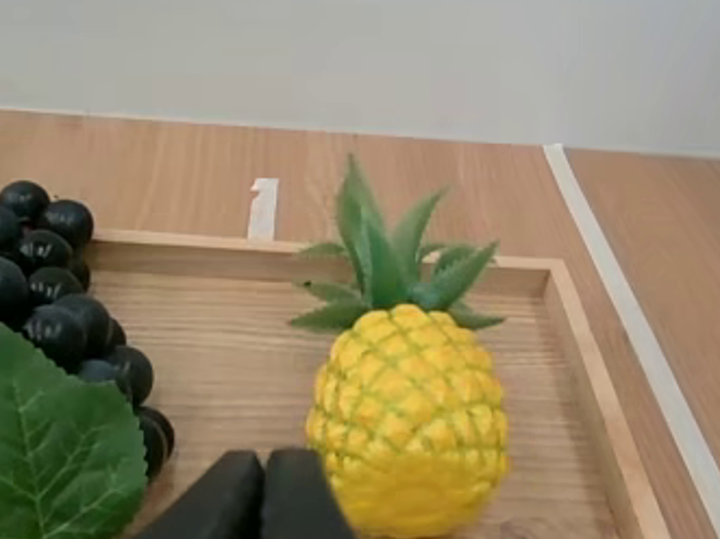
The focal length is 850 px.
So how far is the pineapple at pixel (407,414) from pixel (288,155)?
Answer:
About 26.5 cm.
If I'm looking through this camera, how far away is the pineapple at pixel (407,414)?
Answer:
Looks like 22.6 cm.
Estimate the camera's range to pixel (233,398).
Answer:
Looks like 30.0 cm.
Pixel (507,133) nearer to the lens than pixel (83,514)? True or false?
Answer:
False
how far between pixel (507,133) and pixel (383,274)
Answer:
I get 24.7 cm.
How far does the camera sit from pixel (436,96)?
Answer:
48.3 cm or so.
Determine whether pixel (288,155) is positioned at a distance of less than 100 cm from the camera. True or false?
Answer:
True
